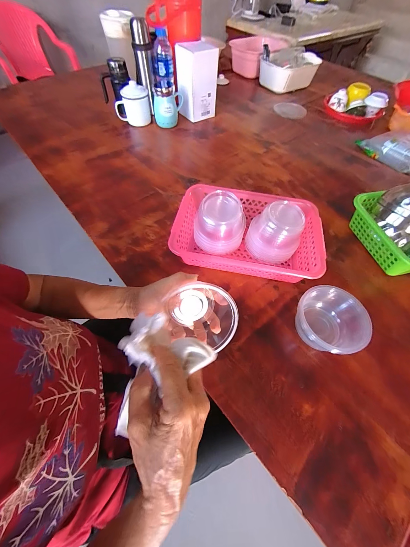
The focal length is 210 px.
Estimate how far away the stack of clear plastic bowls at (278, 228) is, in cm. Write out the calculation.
Edges: (276, 200), (276, 264)
Actual size ≈ 14.0 cm
Size in pixels = 264 - 200 = 64 px
Distance = focal length × actual size / size in pixels = 210 × 14.0 / 64 = 45.9 cm
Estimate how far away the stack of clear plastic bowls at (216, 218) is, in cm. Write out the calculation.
Edges: (219, 189), (219, 255)
Actual size ≈ 14.5 cm
Size in pixels = 255 - 189 = 66 px
Distance = focal length × actual size / size in pixels = 210 × 14.5 / 66 = 46.1 cm
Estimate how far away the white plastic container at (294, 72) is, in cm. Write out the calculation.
Edges: (259, 62), (321, 62)
Actual size ≈ 31.9 cm
Size in pixels = 321 - 259 = 62 px
Distance = focal length × actual size / size in pixels = 210 × 31.9 / 62 = 108.0 cm
